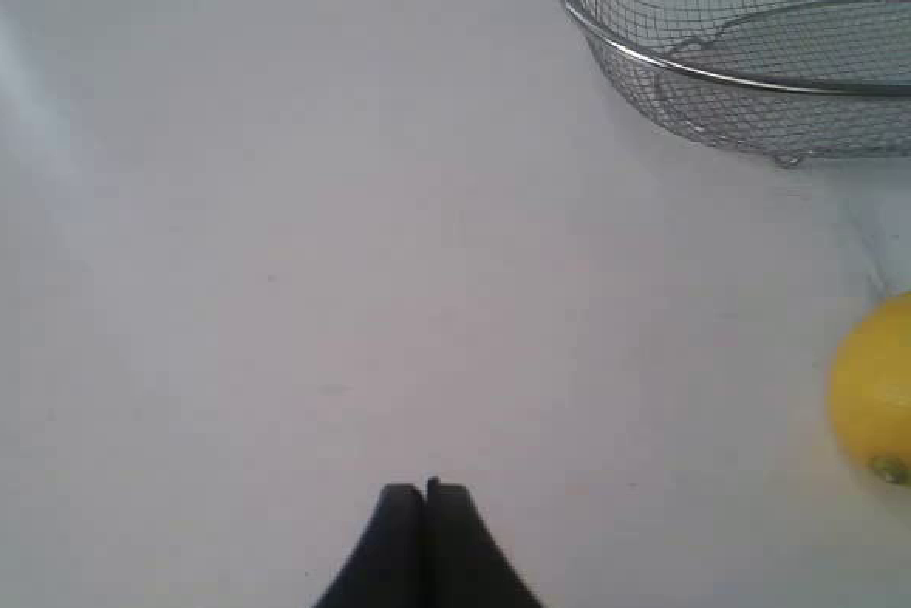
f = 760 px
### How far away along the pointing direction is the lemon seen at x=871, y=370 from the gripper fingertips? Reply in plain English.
Roughly 3.6 inches ahead of the tips.

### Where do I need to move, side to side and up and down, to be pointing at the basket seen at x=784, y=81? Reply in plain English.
Shift it 4.9 inches right and 2.4 inches up.

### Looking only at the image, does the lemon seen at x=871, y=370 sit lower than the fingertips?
No.

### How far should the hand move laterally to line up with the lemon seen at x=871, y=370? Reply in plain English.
Around 4.8 inches right.

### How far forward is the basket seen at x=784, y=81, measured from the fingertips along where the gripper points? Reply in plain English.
7.0 inches in the pointing direction.

